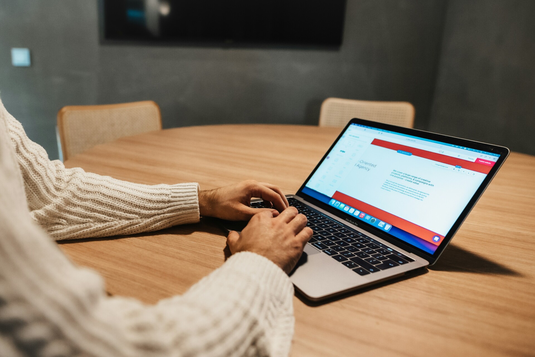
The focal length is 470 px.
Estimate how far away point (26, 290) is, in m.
0.36
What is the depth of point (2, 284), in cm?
35.1
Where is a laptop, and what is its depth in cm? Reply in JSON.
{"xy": [384, 204], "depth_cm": 71.6}
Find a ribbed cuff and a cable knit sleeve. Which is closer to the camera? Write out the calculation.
Ribbed cuff: at (262, 273), depth ≈ 53.4 cm
Cable knit sleeve: at (95, 196), depth ≈ 72.3 cm
Compare the depths: 53.4 < 72.3
Answer: ribbed cuff
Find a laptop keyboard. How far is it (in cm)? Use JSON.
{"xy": [347, 242], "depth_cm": 66.9}
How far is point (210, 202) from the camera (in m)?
0.76
